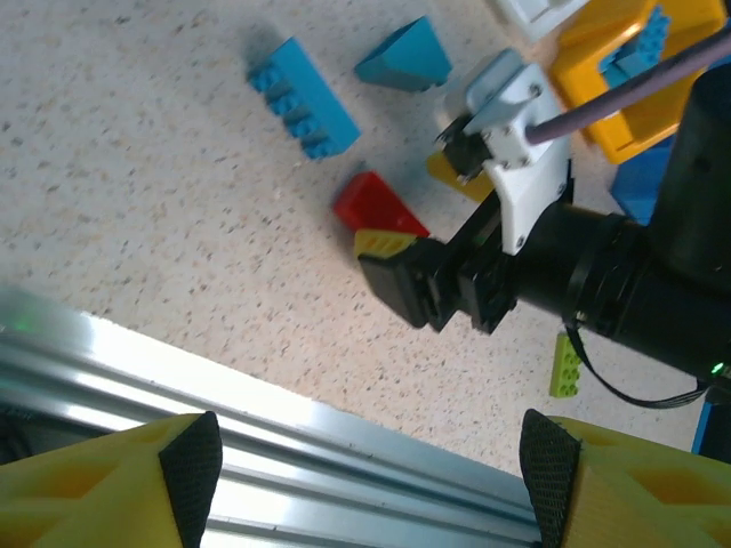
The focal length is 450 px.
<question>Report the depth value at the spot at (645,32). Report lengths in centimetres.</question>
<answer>40.8 centimetres.</answer>
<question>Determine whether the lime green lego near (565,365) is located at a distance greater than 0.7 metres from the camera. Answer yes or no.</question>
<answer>no</answer>
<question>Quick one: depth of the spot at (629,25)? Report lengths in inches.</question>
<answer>Somewhere near 13.8 inches.</answer>
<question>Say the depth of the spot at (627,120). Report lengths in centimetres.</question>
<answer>Around 45.0 centimetres.</answer>
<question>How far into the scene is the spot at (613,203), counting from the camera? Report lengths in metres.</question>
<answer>It's about 0.493 metres away.</answer>
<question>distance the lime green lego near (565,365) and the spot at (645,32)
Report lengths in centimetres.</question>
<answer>Roughly 32.5 centimetres.</answer>
